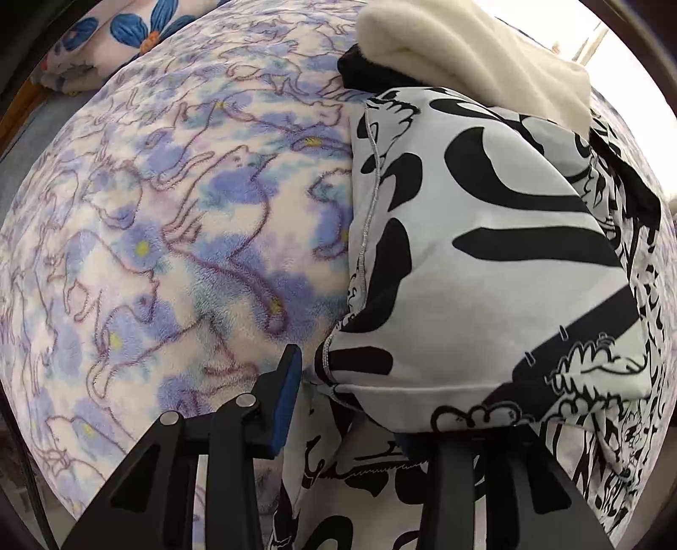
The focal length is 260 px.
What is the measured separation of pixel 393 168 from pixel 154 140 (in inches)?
9.20

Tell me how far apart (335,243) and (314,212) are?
0.03m

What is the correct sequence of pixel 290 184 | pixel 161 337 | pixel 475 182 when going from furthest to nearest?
pixel 290 184 → pixel 161 337 → pixel 475 182

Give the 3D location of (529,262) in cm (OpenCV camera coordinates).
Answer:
(6.3, -0.8, 6.9)

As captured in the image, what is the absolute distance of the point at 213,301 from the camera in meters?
0.15

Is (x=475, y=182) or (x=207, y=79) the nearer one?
(x=475, y=182)

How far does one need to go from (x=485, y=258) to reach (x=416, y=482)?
125mm

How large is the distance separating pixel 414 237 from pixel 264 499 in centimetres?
16.6

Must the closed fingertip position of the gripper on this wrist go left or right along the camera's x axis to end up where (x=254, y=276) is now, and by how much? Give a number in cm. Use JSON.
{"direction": "left", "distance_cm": 5.1}

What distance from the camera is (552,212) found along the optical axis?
0.07 meters

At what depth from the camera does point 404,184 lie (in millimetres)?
110

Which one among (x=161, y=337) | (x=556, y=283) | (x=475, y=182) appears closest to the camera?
(x=556, y=283)

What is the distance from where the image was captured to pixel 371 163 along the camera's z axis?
158mm

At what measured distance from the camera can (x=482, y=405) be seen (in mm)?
61

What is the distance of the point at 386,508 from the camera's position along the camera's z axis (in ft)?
0.36

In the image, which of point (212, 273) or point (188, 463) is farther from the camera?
point (212, 273)

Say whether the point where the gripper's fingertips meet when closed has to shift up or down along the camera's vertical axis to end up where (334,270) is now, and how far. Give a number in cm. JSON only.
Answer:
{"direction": "up", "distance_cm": 4.5}

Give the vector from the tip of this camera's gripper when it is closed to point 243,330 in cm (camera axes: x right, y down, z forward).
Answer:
(-5.7, -0.8, 2.1)

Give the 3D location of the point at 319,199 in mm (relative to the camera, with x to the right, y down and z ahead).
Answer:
(-12, -63, 183)

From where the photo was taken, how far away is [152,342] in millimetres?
138

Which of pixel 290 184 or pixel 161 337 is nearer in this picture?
pixel 161 337

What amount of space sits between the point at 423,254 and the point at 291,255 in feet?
0.32

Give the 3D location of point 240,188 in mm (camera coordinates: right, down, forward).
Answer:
(-71, -72, 175)

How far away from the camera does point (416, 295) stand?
3.29 inches

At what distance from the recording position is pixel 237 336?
15.0 cm

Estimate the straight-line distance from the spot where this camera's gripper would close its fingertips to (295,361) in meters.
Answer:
0.03

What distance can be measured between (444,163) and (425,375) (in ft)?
0.28
